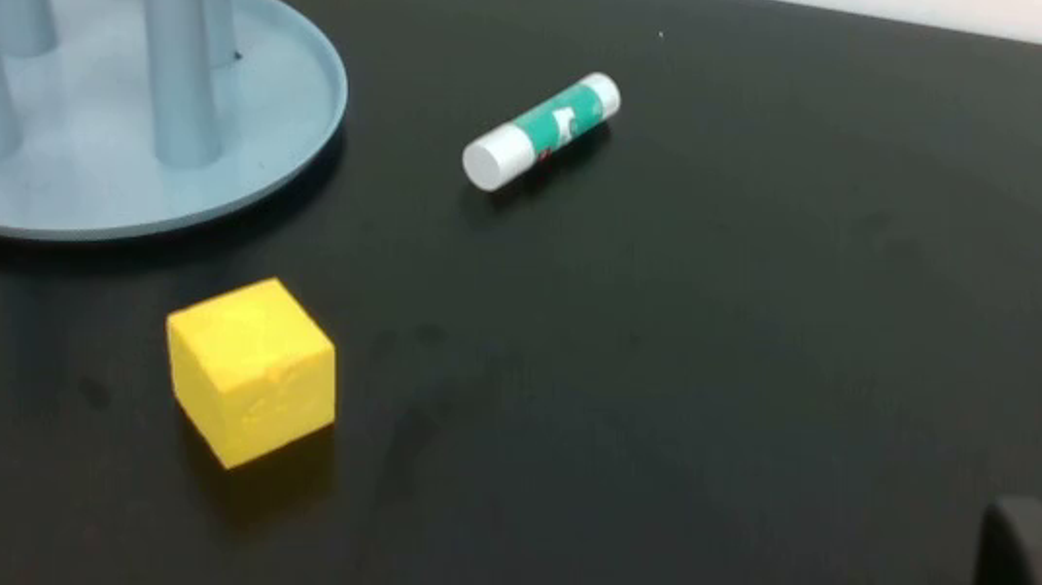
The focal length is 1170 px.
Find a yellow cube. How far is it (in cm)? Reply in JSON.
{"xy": [251, 358], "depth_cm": 33.0}
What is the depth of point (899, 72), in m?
0.590
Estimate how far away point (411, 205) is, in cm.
44.9
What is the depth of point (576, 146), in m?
0.495
